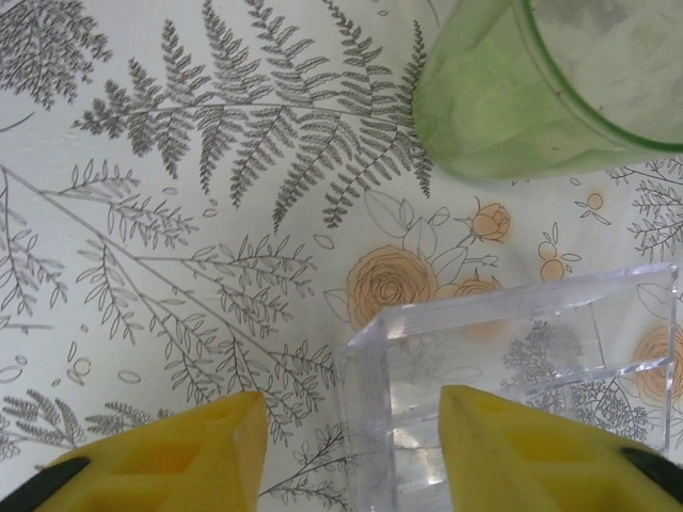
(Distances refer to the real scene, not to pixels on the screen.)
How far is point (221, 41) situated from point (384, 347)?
0.465 ft

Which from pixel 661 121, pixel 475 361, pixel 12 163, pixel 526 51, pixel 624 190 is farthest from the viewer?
pixel 624 190

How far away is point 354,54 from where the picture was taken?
0.584ft

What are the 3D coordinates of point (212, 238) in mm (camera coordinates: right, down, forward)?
(-52, -7, 163)

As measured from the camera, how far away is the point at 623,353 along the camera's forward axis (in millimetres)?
203

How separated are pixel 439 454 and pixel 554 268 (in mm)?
101

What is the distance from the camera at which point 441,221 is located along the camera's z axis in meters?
0.184

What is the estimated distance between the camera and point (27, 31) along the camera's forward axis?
15.1 centimetres

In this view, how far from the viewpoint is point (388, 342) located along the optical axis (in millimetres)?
176

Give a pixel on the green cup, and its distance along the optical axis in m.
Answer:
[502,96], 0.113 m

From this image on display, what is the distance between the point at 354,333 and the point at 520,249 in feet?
0.285

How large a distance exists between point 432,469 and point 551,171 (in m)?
0.132

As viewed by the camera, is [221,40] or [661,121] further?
[221,40]

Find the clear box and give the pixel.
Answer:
(523,331)

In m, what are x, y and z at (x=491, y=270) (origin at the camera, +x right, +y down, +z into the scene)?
(0.066, 0.006, 0.189)

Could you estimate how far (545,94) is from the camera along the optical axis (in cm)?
9.8

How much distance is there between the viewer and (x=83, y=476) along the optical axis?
2.35 inches

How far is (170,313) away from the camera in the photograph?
0.159 meters

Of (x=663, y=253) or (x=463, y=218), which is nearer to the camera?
(x=463, y=218)
